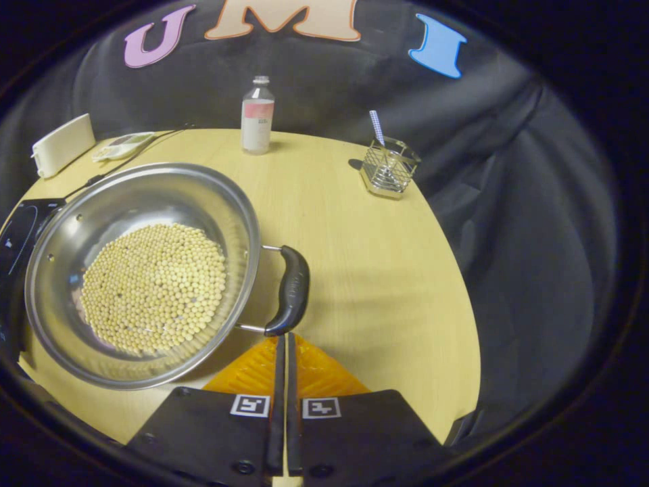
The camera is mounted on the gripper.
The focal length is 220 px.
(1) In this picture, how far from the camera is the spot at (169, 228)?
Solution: ~21.5 cm.
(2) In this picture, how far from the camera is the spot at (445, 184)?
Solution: ~65.2 cm.
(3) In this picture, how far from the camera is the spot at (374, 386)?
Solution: ~16.5 cm.
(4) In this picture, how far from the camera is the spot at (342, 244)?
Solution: ~28.4 cm.
